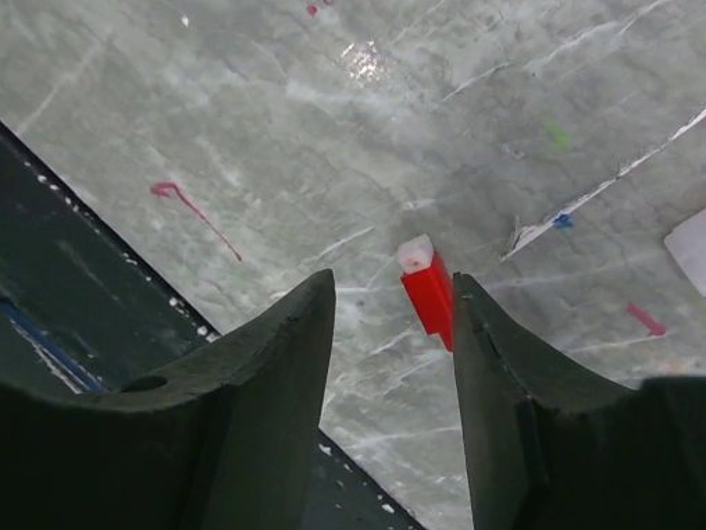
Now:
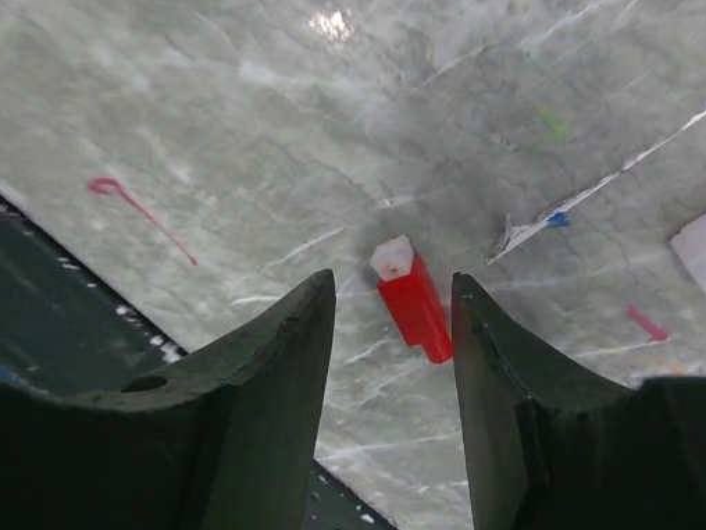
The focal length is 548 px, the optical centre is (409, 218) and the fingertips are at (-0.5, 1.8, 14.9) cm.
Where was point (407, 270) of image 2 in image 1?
[428, 265]
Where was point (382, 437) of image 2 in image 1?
[403, 427]
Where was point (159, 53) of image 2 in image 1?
[219, 75]
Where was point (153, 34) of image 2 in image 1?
[215, 58]
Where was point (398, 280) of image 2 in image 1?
[419, 274]
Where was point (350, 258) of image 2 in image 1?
[378, 255]
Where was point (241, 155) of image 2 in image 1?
[284, 162]
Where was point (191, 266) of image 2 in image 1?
[236, 262]
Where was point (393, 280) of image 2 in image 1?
[415, 273]
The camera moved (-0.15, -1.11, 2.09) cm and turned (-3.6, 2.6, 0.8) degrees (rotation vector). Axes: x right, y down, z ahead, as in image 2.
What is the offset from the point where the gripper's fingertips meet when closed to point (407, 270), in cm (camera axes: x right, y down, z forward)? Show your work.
Match in image 1: (428, 265)
Lens distortion: small
Without the rotation = (428, 265) rotated by (3.6, -2.6, -0.8) degrees = (404, 230)
Disparity in y = 230 − 270 = -40 px
Pixels from centre = 230 − 218 = 12 px
Depth = (focal length × move down − pixels from centre × move ahead) / disparity = (548 × (-1.11) − 12 × 2.09) / (-40) = (-608.28 − 25.08) / (-40) = -633.36 / (-40) = 15.8 cm
Right of the camera = (x − centre x) × depth / focal length = (407 − 409) × 15.8 / 548 = -0.1 cm
Down from the camera = (y − centre y) × depth / focal length = (270 − 218) × 15.8 / 548 = 1.5 cm
From the fingertips = (right, down, depth) − fingertips = (-0.1, 1.5, 15.8) − (-0.5, 1.8, 14.9) = (0.4, -0.3, 0.9) cm
If I closed now, would that point be between the fingertips? maybe
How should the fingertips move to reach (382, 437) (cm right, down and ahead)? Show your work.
Match in image 1: (403, 427)
Lens distortion: small
Without the rotation = (403, 427) rotated by (3.6, -2.6, -0.8) degrees = (381, 389)
Disparity in y = 389 − 437 = -48 px
Pixels from centre = 389 − 218 = 171 px
Depth = (focal length × move down − pixels from centre × move ahead) / disparity = (548 × (-1.11) − 171 × 2.09) / (-48) = (-608.28 − 357.39) / (-48) = -965.67 / (-48) = 20.1 cm
Right of the camera = (x − centre x) × depth / focal length = (382 − 409) × 20.1 / 548 = -1.0 cm
Down from the camera = (y − centre y) × depth / focal length = (437 − 218) × 20.1 / 548 = 8.0 cm
From the fingertips = (right, down, depth) − fingertips = (-1.0, 8.0, 20.1) − (-0.5, 1.8, 14.9) = (-0.5, 6.2, 5.2) cm
If I closed now, would that point be between the fingertips? no
